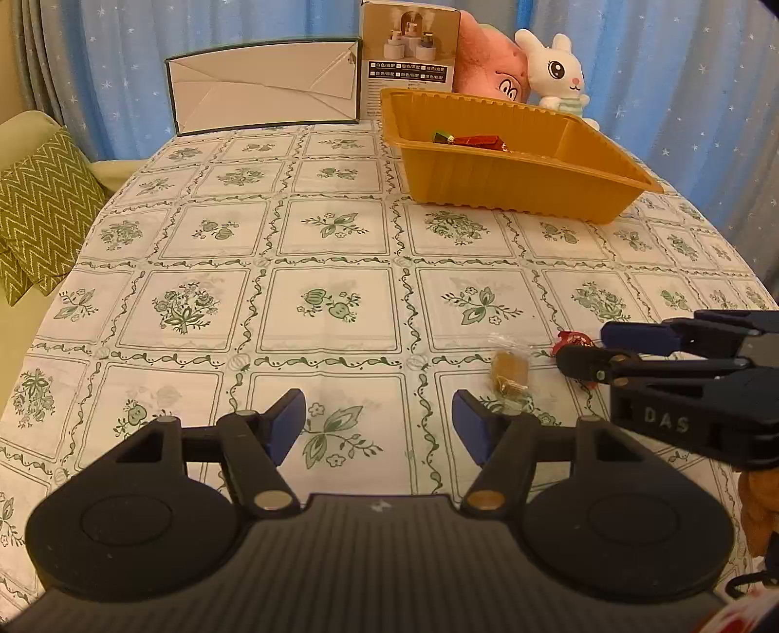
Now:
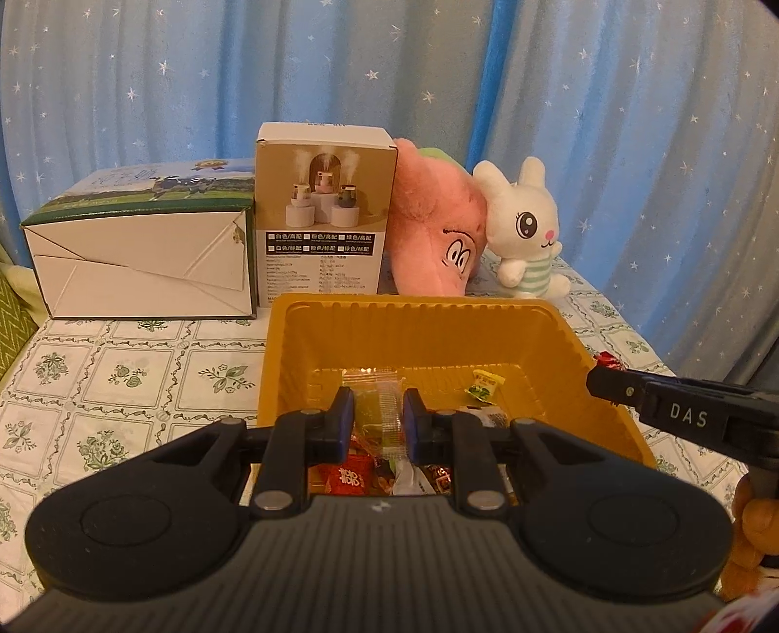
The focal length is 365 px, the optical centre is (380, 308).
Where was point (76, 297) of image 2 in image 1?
[208, 113]
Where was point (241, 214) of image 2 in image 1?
[355, 44]
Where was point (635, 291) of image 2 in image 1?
[668, 175]
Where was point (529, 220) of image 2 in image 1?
[558, 67]
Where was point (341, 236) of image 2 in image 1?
[423, 67]
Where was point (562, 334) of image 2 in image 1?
[588, 131]
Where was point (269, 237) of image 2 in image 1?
[371, 65]
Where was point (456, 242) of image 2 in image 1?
[506, 81]
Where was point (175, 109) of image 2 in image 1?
[267, 10]
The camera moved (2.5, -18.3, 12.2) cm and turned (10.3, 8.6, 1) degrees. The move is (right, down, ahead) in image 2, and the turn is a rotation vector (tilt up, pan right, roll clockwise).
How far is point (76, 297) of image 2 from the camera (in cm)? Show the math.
Same point in image 1: (208, 113)
Lens distortion: too large to triangulate
Estimated depth ≈ 29.9 cm
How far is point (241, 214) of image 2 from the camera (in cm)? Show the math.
Same point in image 1: (355, 44)
Lens distortion: too large to triangulate
Estimated depth ≈ 30.5 cm
